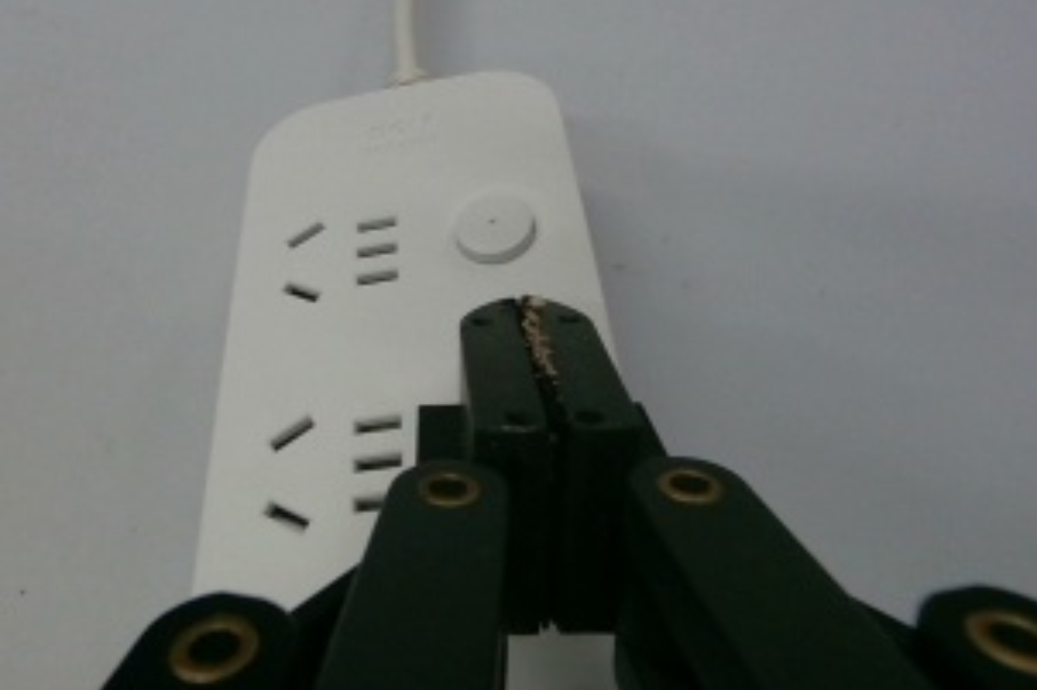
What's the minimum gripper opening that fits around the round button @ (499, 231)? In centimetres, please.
Best guess: 1.4 centimetres.

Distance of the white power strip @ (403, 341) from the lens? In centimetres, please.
The camera is 12.8 centimetres from the white power strip @ (403, 341).

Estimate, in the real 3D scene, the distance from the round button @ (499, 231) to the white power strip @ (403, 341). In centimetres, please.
Roughly 2.6 centimetres.

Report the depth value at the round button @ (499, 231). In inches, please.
Its depth is about 5.3 inches.

